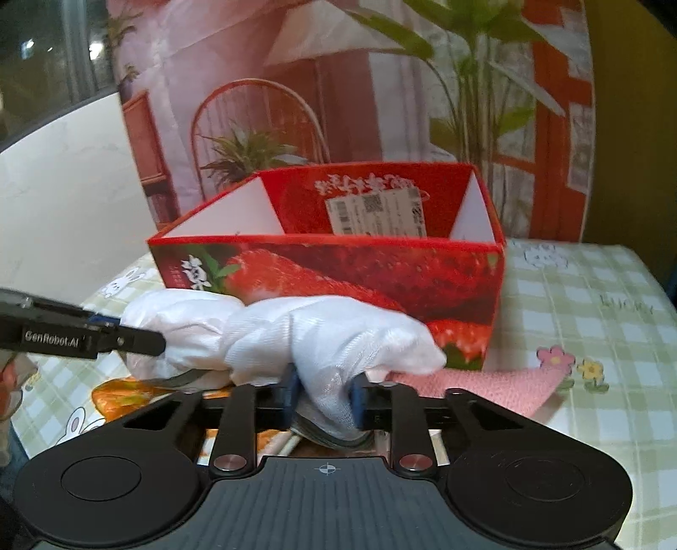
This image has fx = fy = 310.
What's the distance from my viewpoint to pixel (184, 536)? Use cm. 3.5
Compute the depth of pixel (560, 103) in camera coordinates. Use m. 0.327
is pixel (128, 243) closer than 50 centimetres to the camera No
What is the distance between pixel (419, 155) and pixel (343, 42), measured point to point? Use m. 0.259
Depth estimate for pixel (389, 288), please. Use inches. 8.2
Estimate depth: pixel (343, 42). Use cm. 43.9
